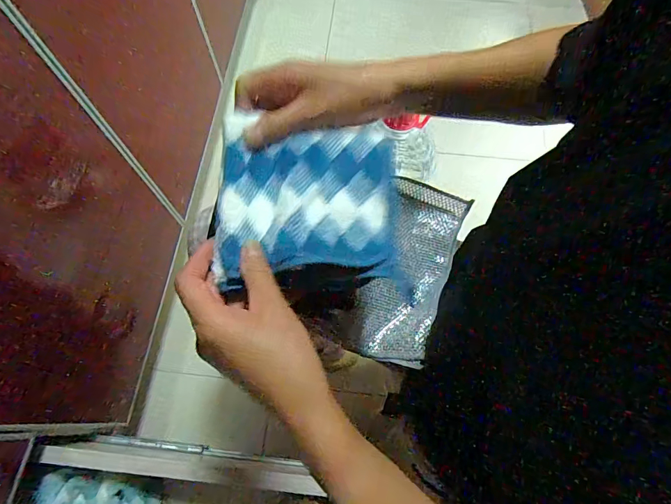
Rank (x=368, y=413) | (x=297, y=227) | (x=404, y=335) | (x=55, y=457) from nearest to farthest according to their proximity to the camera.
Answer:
(x=297, y=227) < (x=368, y=413) < (x=404, y=335) < (x=55, y=457)

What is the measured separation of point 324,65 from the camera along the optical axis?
320mm

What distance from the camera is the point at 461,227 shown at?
45.0 cm

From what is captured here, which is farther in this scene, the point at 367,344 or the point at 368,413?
the point at 367,344

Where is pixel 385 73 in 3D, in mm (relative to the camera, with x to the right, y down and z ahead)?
(41, -146, 323)

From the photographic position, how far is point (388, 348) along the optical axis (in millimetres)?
410

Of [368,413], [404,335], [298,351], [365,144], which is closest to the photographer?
[298,351]

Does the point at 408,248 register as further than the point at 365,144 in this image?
Yes

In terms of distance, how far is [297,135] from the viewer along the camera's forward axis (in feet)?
1.056

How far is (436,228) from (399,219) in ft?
0.138

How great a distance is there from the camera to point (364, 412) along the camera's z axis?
1.232ft

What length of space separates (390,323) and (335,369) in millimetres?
77

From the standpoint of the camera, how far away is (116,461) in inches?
19.77

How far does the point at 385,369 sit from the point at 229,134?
0.875 feet

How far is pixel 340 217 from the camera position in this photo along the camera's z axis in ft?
1.014

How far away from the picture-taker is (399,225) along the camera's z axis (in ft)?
1.472

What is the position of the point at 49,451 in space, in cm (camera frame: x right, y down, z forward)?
(-36.3, 25.3, 49.9)

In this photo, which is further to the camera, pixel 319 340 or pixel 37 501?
pixel 37 501

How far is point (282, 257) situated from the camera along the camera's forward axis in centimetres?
28.7

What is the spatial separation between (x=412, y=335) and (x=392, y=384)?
5.5cm

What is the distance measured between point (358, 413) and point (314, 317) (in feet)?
0.351

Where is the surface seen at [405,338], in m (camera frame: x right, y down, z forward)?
(0.073, 0.091, 0.411)

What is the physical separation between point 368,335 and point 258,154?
0.717ft
